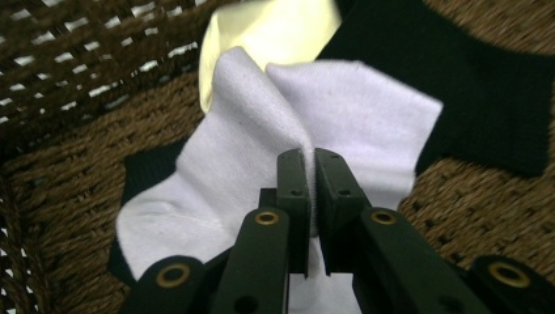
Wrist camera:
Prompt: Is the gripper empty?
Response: No, it's pinching fabric.

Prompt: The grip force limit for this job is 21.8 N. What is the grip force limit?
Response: The grip force limit is 21.8 N.

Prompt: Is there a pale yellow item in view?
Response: Yes, near the top.

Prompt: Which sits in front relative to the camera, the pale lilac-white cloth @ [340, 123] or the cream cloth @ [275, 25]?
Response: pale lilac-white cloth

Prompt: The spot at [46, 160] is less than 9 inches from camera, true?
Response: Yes.

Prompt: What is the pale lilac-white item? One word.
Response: Sock

